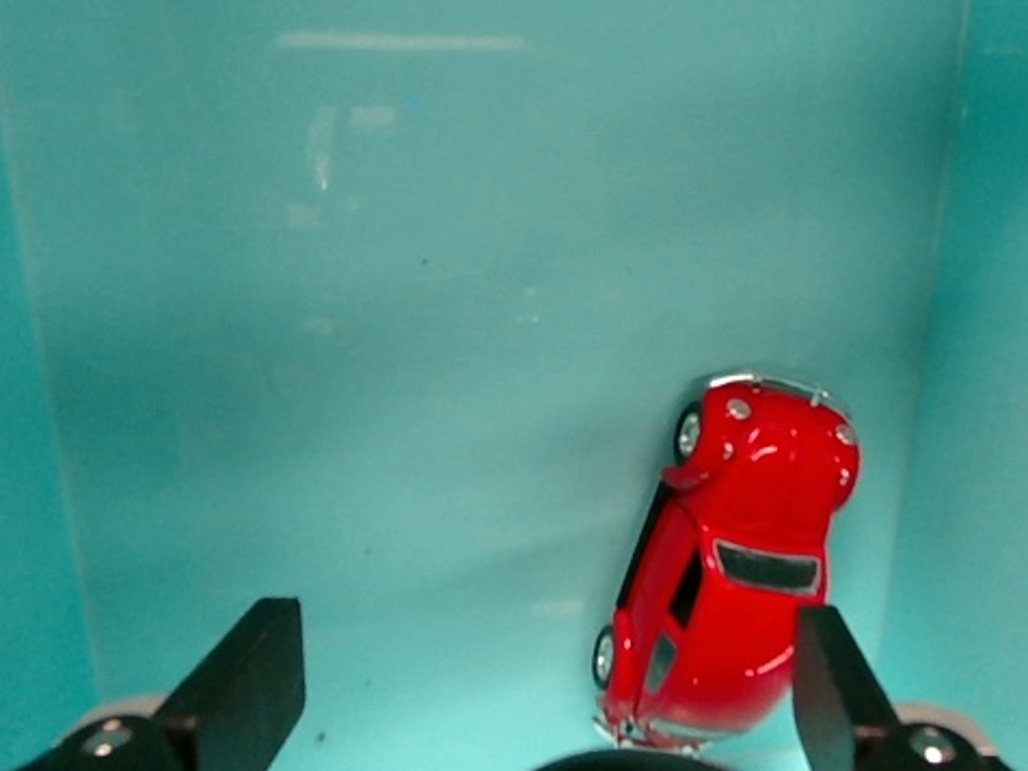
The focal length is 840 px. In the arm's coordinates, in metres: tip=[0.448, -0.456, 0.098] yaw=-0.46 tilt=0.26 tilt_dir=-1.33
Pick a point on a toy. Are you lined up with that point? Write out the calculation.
Toy: at (694, 653)
Where the gripper would land: (555, 620)
Offset right in the image: about 0.038 m
Offset up in the image: about -0.039 m
Image right, in the arm's axes = (cos(yaw), sin(yaw)) = (cos(-0.46), sin(-0.46)) = (0.896, -0.444)
Image up, in the arm's axes = (-sin(yaw), cos(yaw)) = (0.444, 0.896)
Move = offset right * image right + offset up * image up = 0.038 * (0.896, -0.444) + (-0.039) * (0.444, 0.896) = (0.017, -0.052) m
New position = tip + move = (0.448, -0.456) + (0.017, -0.052) = (0.465, -0.508) m
Length of the move = sqrt(0.017^2 + (-0.052)^2) = 0.055 m
Lined up (within 0.02 m)? 0.055 >= 0.02, so no
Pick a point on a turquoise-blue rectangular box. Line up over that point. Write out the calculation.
Turquoise-blue rectangular box: at (424, 333)
Where the gripper would land: (555, 620)
Offset right in the image: about -0.023 m
Offset up in the image: about 0.042 m
Image right, in the arm's axes = (cos(yaw), sin(yaw)) = (cos(-0.46), sin(-0.46)) = (0.896, -0.444)
Image up, in the arm's axes = (-sin(yaw), cos(yaw)) = (0.444, 0.896)
Move = offset right * image right + offset up * image up = -0.023 * (0.896, -0.444) + 0.042 * (0.444, 0.896) = (-0.002, 0.048) m
New position = tip + move = (0.448, -0.456) + (-0.002, 0.048) = (0.446, -0.408) m
Length of the move = sqrt((-0.002)^2 + 0.048^2) = 0.048 m
Lined up already (within 0.02 m)? 0.048 >= 0.02, so no
